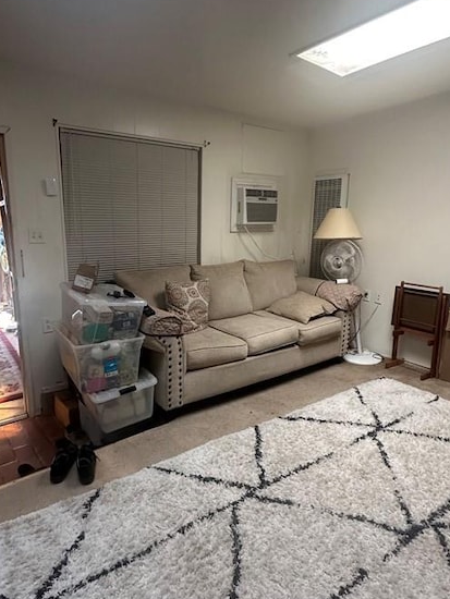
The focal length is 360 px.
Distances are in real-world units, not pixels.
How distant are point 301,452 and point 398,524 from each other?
0.58m

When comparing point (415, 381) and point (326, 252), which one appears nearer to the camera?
point (415, 381)

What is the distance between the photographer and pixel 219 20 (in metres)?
1.84

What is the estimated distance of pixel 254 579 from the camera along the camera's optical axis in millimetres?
1363

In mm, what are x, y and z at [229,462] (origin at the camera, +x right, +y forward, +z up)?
(16, 2010, -892)

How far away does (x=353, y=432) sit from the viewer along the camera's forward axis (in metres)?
2.35

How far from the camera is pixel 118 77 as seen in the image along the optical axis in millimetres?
2569

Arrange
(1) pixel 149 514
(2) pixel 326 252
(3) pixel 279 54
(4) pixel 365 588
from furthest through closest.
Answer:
(2) pixel 326 252 > (3) pixel 279 54 > (1) pixel 149 514 > (4) pixel 365 588

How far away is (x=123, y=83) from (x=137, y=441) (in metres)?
2.57

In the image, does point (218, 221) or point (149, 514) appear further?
point (218, 221)

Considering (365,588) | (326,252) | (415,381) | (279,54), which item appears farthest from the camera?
(326,252)

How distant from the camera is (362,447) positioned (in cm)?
221

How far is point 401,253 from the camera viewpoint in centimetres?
355

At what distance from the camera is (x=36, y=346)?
260cm

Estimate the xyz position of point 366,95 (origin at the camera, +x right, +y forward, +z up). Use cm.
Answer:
(117, 305, 171)

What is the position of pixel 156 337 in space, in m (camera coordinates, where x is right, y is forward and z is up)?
(-0.46, 2.33, -0.24)

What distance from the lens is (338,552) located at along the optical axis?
150 cm

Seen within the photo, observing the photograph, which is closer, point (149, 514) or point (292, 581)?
point (292, 581)

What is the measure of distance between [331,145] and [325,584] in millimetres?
3886

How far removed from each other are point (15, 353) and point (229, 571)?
3.38 meters

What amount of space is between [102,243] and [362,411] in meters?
2.34

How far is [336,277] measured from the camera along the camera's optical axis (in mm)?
3812

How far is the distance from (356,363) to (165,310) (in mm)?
1955
